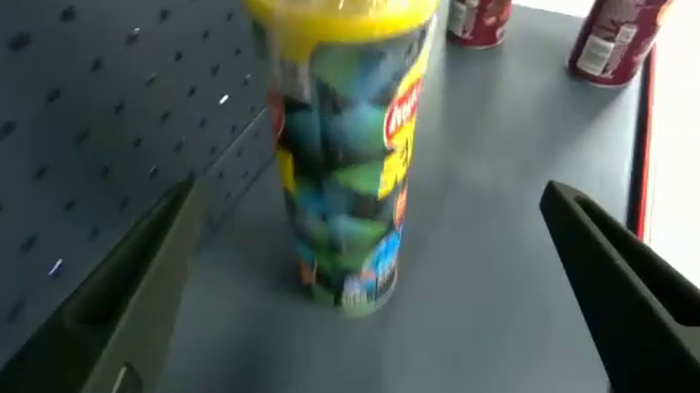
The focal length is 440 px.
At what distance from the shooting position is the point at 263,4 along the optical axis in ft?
0.469

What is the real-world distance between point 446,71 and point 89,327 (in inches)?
17.69

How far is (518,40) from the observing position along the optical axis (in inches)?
19.82

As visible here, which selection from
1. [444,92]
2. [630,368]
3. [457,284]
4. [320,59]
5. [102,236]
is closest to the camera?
[630,368]

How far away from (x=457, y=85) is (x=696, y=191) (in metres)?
0.225

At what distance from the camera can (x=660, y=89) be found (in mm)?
443

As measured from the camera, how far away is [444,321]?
0.278m

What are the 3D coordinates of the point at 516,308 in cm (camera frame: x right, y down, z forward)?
(10.7, 7.3, 28.0)

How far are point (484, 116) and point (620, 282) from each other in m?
0.343

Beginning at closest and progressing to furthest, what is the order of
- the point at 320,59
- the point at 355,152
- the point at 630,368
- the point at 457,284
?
the point at 630,368 < the point at 320,59 < the point at 355,152 < the point at 457,284

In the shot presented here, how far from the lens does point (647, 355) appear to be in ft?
0.276

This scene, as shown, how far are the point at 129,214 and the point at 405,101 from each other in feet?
0.581

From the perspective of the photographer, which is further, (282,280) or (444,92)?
(444,92)

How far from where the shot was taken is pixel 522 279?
29.4 centimetres

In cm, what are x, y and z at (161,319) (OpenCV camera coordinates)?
(-4.2, 2.7, 9.4)

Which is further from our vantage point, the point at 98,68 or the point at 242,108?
the point at 242,108

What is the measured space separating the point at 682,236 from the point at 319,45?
0.330 meters

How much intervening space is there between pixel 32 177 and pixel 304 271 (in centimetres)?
15.2

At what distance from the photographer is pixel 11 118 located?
0.178m

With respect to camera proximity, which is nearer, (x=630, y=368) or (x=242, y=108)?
(x=630, y=368)

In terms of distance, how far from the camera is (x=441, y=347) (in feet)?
0.874

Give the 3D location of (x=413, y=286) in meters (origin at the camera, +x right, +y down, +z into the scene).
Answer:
(0.043, 0.062, 0.297)

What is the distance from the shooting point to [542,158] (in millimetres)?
372
